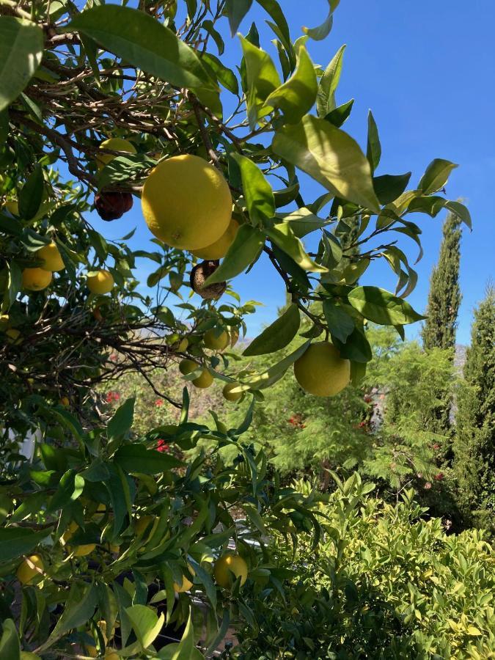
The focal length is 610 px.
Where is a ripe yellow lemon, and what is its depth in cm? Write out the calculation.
Position in the image: (186, 202)
Edge pixels: (166, 159), (207, 245)
Span in the image = √((207 − 166)² + (245 − 159)²) = 95 px
Physical span ≈ 7.4 cm
Depth = focal length × physical span / span in the image = 610 × 7.4 / 95 = 47.5 cm
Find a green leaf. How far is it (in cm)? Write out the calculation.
Position in the image: (144, 45)
Edge pixels: (82, 12), (214, 86)
Span in the image = √((214 − 82)² + (86 − 12)²) = 151 px
Physical span ≈ 9.5 cm
Depth = focal length × physical span / span in the image = 610 × 9.5 / 151 = 38.4 cm
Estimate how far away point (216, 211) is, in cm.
47.8
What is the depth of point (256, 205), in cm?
44.8
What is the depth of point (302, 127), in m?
0.424
